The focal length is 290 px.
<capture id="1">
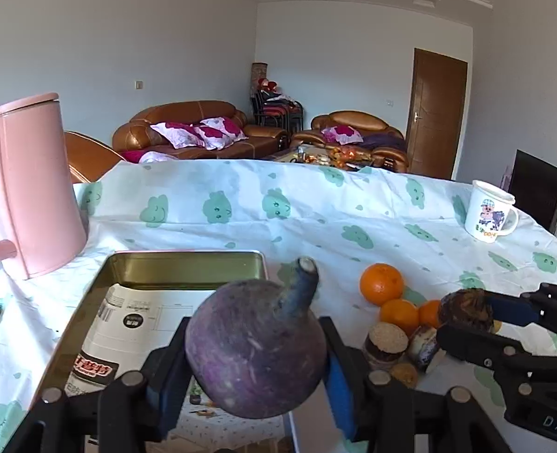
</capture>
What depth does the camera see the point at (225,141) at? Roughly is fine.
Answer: About 9 ft.
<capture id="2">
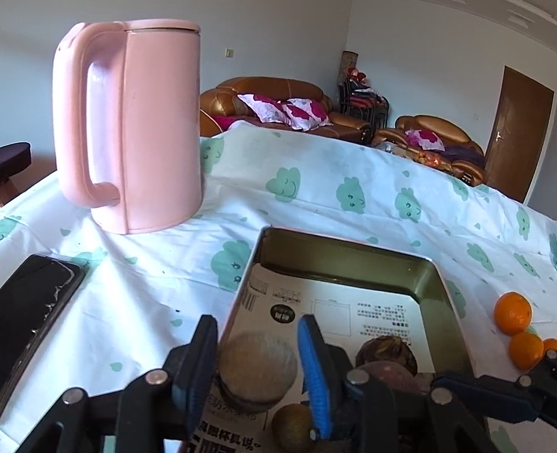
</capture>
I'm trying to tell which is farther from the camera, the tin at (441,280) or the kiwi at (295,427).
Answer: The tin.
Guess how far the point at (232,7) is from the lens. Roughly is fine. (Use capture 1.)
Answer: About 11 ft.
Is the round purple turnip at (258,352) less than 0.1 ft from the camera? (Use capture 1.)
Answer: No.
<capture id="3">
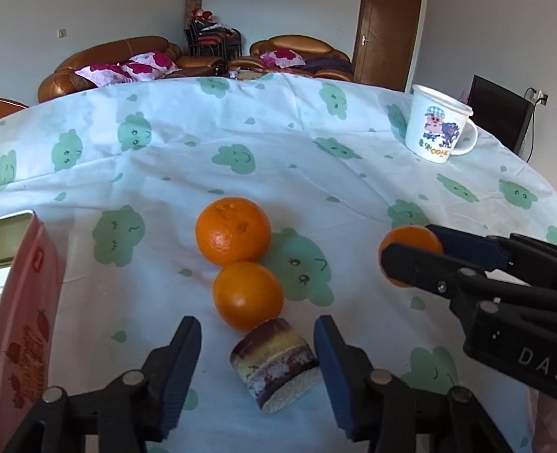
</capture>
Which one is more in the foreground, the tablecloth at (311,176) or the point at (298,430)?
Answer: The point at (298,430).
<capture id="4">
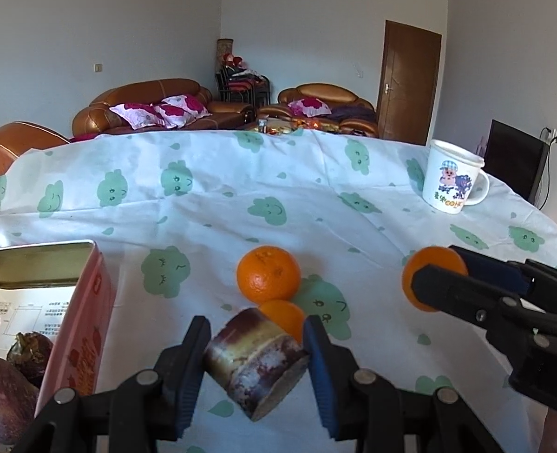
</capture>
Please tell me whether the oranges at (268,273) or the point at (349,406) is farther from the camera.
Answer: The oranges at (268,273).
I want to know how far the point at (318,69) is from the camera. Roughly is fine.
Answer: About 13 ft.
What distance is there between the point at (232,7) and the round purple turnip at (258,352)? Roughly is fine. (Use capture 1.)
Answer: About 15 ft.
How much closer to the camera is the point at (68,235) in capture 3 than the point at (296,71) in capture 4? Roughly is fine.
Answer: 12 ft.
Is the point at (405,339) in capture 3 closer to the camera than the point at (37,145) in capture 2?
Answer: Yes.
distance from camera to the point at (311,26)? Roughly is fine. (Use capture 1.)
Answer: About 12 ft.
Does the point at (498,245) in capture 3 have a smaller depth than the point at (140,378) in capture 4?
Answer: No.
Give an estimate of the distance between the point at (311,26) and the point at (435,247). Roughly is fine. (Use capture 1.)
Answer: About 15 ft.
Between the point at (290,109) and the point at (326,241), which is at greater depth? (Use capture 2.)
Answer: The point at (290,109).
